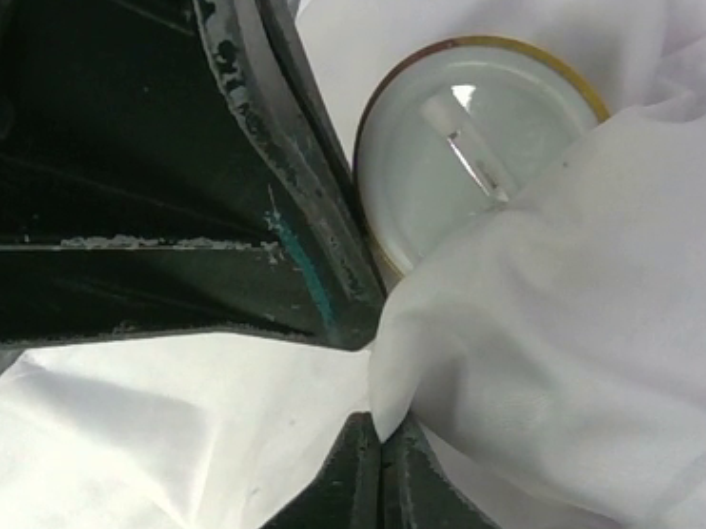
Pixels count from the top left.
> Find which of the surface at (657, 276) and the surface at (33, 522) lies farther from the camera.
surface at (33, 522)
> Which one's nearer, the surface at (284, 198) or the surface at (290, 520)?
surface at (290, 520)
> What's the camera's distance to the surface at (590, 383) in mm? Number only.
117
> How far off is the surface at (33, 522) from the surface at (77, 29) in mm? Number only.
228
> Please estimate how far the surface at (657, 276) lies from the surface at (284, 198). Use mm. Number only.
57
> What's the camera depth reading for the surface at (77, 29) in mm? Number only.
92
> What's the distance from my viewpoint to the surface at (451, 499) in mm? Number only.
98
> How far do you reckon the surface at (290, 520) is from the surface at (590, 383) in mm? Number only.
50
